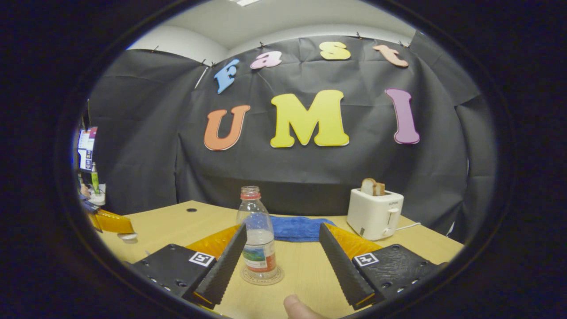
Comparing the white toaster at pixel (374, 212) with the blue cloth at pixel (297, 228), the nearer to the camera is the white toaster.
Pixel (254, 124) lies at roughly 0.748 m from the camera.
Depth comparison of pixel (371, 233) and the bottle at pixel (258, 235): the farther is pixel (371, 233).
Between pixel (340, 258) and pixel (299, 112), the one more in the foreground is pixel (340, 258).
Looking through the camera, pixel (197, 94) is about 1.073 m away.
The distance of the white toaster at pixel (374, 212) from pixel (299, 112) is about 0.573 m.
